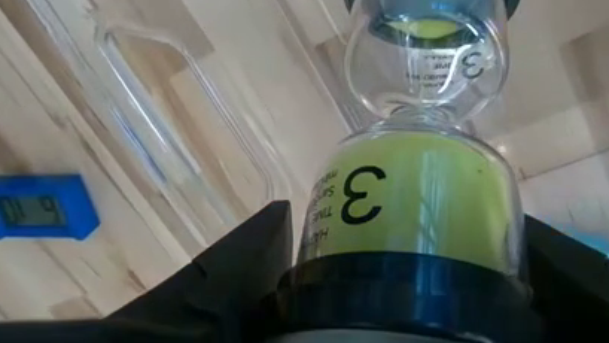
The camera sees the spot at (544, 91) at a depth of 19.1 cm.
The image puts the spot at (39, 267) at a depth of 33.4 cm.
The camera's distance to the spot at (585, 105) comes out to 18.9 cm.
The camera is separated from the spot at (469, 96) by 9.7 cm.
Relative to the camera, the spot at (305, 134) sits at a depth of 23.2 cm.
